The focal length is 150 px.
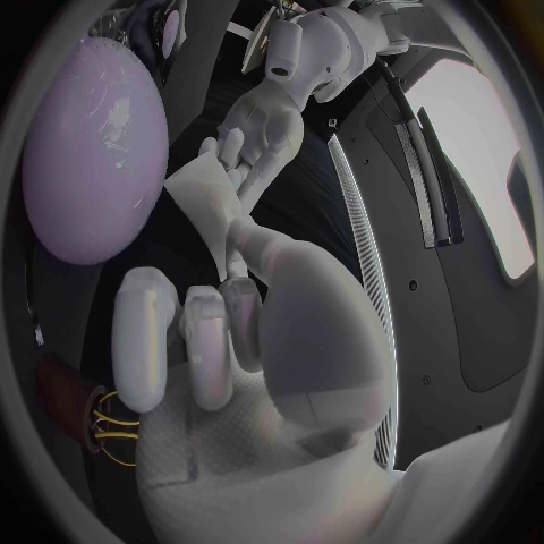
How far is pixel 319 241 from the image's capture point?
3.949 feet

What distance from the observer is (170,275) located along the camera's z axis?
1.865ft

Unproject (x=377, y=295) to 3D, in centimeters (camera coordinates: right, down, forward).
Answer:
(102.0, 17.5, 119.1)

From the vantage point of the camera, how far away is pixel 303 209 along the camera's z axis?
1222 millimetres

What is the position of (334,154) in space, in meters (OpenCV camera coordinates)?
(1.121, -1.567, 2.121)

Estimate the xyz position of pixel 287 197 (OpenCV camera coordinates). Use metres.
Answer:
(0.156, -0.472, 1.154)

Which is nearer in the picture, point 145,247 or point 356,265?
point 145,247

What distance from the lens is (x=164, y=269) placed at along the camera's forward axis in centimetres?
56.2

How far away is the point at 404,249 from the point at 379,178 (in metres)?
0.771

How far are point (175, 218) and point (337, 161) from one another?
2.414 metres

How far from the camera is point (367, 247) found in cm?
139.7

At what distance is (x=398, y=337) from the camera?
961 millimetres

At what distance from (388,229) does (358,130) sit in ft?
4.753

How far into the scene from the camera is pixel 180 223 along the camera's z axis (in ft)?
2.137

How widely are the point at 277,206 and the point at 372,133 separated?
1810mm

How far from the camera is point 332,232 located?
1365 mm

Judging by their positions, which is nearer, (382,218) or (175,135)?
(175,135)

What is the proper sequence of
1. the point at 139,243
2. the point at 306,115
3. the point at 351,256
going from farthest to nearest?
the point at 306,115 > the point at 351,256 > the point at 139,243

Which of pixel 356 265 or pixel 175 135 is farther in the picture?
pixel 356 265

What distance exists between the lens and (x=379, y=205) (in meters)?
1.342

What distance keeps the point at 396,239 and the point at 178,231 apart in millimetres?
1713

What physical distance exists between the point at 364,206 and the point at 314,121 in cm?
166.4

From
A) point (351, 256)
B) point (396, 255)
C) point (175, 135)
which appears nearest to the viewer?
point (175, 135)
